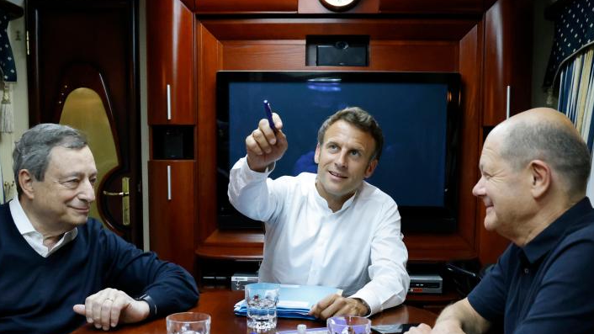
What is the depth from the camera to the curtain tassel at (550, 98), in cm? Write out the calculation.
Opposite edges: (552, 85), (551, 108)
Actual size parallel to the image plane ≈ 13.6 cm
Size in the image = √((552 - 551)² + (108 - 85)²) = 23 px
Focal length ≈ 610 px
Distance = focal length · actual size / size in the image = 610 · 13.6 / 23 = 360.7 cm
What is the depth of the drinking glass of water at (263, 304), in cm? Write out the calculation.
Opposite edges: (261, 282), (261, 332)
Actual size parallel to the image plane ≈ 12.4 cm
Size in the image = 332 - 282 = 50 px
Distance = focal length · actual size / size in the image = 610 · 12.4 / 50 = 151.3 cm
